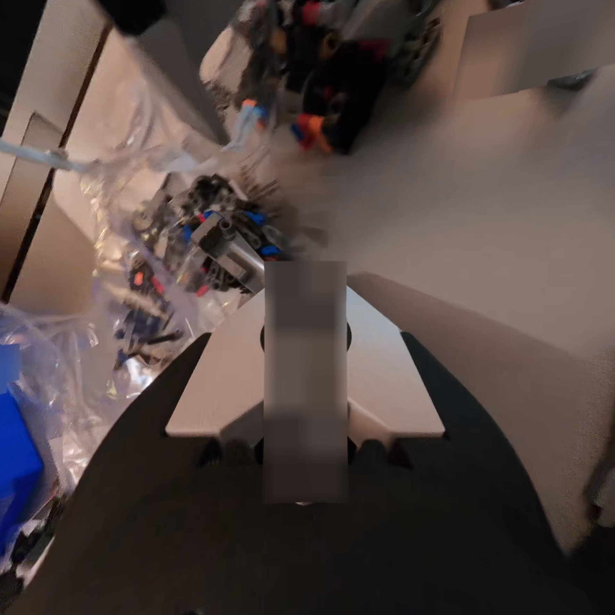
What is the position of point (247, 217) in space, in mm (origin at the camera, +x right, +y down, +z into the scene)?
(-34, -51, 146)

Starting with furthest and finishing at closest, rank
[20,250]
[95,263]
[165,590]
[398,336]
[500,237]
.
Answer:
[20,250] > [95,263] > [500,237] > [398,336] > [165,590]

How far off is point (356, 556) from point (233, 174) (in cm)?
21.2

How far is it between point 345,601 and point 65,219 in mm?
389

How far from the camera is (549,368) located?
11.3cm

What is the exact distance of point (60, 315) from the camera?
0.275 m

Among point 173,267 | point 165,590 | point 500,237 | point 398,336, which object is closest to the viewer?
point 165,590

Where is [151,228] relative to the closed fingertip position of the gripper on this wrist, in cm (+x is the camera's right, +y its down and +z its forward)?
(-12.6, -4.8, 5.5)

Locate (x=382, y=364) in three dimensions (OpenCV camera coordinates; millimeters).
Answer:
(23, 18, 80)

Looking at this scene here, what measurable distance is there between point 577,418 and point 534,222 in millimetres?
87

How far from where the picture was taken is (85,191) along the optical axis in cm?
26.2

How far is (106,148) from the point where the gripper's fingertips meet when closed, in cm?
24.7

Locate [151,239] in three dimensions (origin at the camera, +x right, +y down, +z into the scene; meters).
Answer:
(-0.124, -0.054, 0.206)

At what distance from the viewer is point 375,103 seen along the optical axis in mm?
149

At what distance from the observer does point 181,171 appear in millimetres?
207

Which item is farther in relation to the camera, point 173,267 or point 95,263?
point 95,263

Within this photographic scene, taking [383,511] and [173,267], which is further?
[173,267]

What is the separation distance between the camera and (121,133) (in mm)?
229

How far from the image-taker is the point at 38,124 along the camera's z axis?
1.043ft

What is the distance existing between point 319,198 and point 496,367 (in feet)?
0.437

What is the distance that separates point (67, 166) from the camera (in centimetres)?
24.9

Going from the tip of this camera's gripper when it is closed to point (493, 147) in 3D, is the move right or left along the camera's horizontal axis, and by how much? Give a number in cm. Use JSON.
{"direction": "right", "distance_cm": 9.1}

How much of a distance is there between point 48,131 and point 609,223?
509 mm

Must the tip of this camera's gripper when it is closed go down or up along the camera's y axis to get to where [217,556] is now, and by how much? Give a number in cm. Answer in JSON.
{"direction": "down", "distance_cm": 5.5}

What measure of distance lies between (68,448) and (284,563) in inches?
11.88

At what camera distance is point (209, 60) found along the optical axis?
0.202 metres
